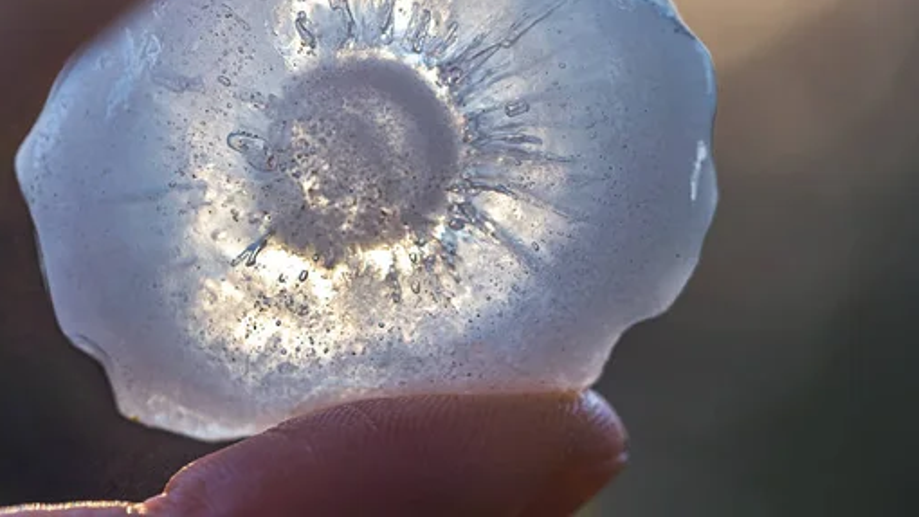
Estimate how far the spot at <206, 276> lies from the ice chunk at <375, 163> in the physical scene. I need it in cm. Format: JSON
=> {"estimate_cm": 1.5}
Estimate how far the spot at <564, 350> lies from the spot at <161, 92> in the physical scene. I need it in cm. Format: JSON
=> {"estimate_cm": 3.2}
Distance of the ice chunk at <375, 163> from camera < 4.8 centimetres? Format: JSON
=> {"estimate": false}
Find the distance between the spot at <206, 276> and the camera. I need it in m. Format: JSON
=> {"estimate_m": 0.089}
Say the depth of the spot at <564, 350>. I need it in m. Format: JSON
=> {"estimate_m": 0.087}
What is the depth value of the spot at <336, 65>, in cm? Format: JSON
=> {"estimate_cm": 8.6}
